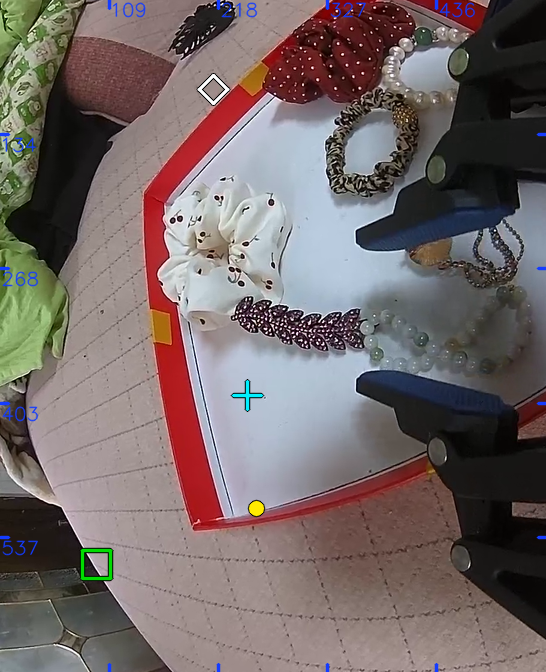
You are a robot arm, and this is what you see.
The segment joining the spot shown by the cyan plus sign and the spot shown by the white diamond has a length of 30.7cm.
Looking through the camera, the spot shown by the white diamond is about 31.0cm away.
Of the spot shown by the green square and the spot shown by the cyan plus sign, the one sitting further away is the spot shown by the green square.
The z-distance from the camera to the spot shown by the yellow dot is 17.8cm.
